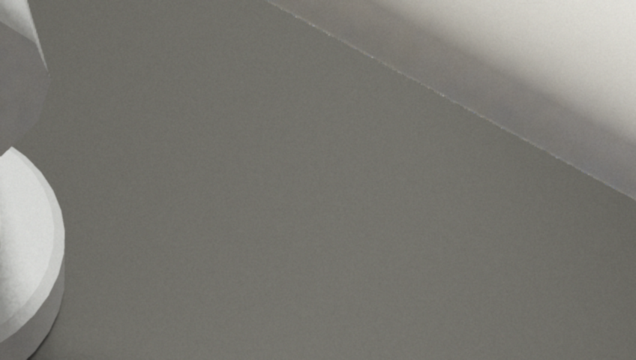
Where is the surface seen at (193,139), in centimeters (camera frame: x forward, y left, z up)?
(70.7, 5.3, 1.7)

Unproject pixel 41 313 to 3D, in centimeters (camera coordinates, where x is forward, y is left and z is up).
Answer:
(62.0, 10.4, -5.0)

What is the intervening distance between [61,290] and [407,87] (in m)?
0.188

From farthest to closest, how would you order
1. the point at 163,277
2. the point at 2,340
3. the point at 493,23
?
the point at 163,277 > the point at 2,340 > the point at 493,23

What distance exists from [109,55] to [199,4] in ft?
0.167

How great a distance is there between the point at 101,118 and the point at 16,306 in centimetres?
12.3

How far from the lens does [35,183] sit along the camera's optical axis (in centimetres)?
64.1

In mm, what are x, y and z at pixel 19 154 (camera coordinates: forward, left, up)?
(652, 118, 10)

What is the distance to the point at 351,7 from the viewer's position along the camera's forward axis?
14.00 inches

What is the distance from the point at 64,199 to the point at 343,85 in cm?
13.7

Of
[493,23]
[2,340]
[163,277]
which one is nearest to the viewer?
[493,23]

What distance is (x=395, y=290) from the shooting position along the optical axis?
0.675 meters

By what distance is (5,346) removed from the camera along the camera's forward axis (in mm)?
609

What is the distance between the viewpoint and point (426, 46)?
359 mm

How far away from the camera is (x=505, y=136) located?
72.8cm

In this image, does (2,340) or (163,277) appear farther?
(163,277)

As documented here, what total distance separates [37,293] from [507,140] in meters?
0.227

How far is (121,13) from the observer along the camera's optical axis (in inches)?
29.22

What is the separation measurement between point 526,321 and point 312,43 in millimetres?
165

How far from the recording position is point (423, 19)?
0.354 m

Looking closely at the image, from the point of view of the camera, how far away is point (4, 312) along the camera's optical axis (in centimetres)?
60.7

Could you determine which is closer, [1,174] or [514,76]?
[514,76]
